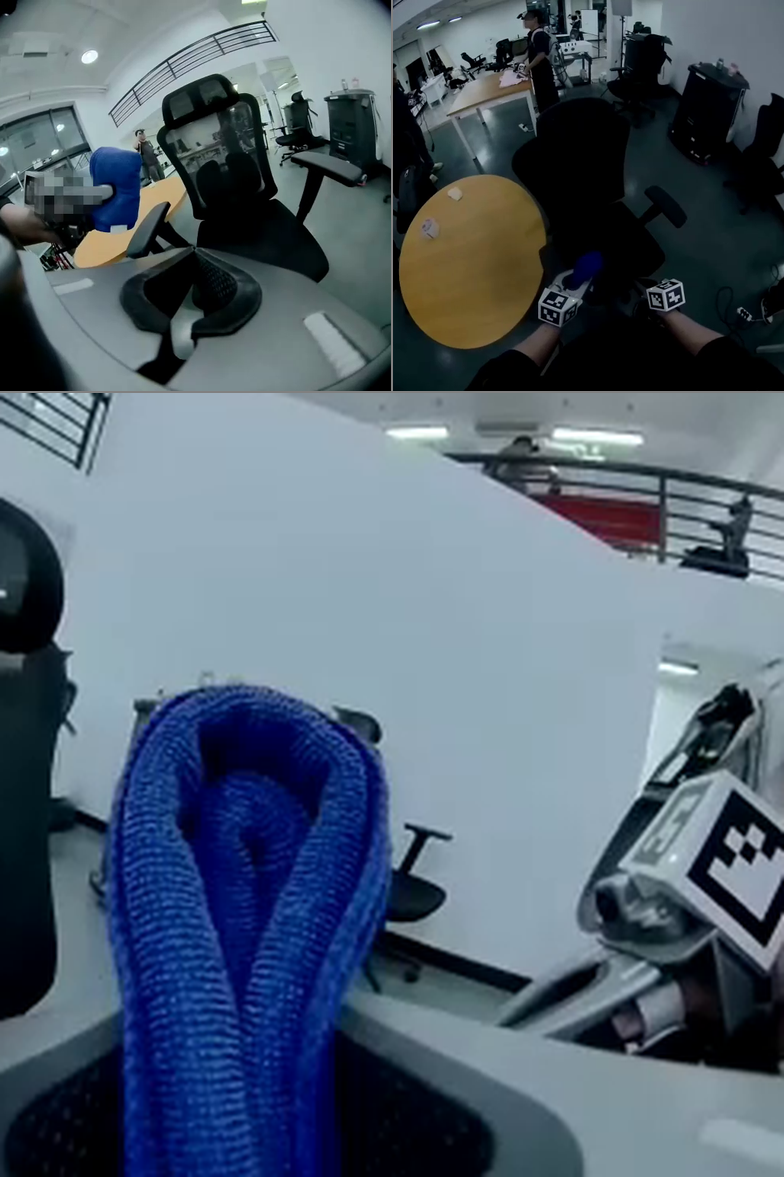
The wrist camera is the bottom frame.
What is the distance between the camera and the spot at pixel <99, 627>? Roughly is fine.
2.8 meters
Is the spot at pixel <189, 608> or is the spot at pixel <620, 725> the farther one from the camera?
The spot at pixel <189, 608>
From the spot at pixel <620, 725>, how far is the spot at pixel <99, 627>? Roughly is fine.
3.2 meters
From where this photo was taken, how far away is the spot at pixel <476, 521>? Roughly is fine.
2.4 meters
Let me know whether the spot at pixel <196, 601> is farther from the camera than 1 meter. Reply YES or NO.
YES
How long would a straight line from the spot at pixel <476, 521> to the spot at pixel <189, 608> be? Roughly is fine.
1.8 meters
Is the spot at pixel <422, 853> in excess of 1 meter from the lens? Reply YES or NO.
YES
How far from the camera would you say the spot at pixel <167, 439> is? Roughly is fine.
2.7 meters
